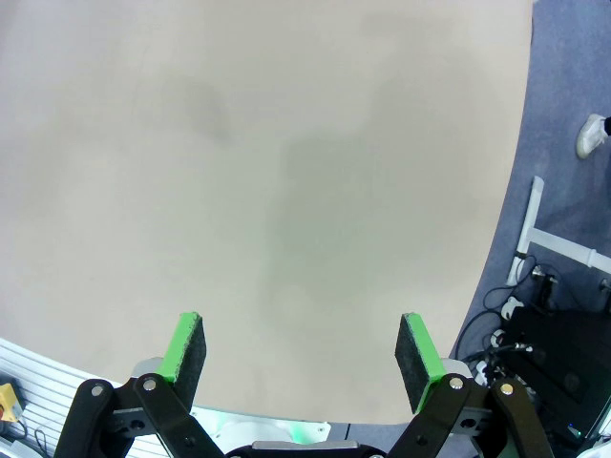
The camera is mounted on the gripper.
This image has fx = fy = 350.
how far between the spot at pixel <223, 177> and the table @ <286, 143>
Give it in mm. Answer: 63 mm.
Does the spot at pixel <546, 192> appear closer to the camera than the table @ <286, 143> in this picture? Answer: Nope.
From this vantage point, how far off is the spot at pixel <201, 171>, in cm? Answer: 29.2 cm.
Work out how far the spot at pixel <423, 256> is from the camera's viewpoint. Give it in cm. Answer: 33.7 cm.
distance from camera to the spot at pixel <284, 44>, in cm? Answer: 27.6 cm.
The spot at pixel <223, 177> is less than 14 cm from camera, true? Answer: Nope.
